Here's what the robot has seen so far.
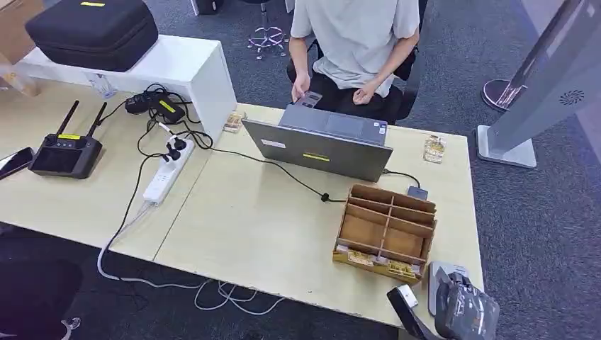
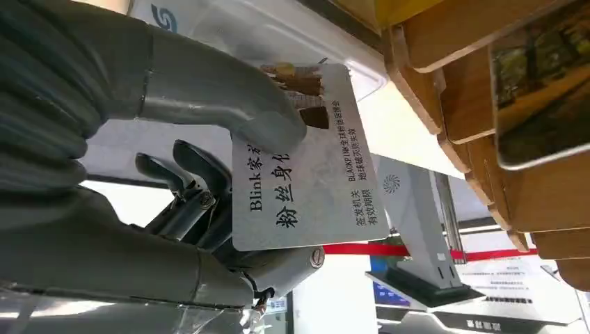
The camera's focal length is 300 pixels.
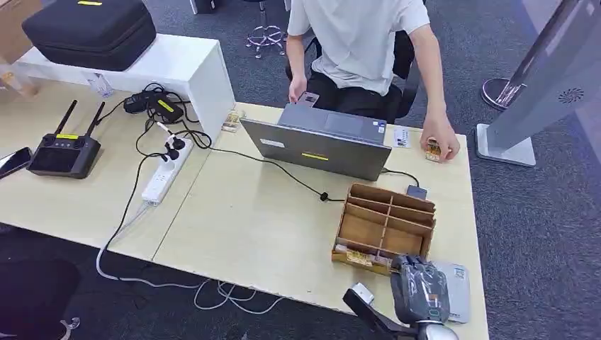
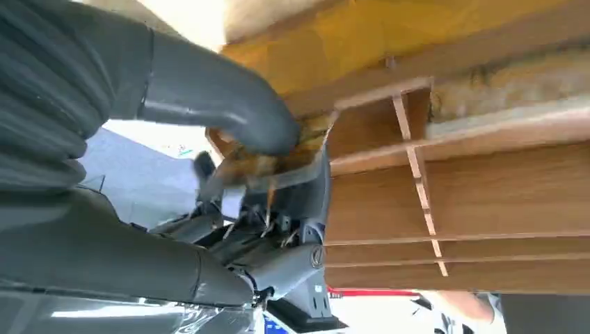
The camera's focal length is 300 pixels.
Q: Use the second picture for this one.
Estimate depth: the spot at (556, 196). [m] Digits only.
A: 0.134
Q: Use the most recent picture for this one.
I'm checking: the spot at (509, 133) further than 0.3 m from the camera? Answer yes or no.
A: no
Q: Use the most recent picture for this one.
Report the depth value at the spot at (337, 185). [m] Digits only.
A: 0.224
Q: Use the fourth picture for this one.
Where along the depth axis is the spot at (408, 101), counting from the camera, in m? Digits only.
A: 0.143
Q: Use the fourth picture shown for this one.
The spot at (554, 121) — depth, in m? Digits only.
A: 0.153
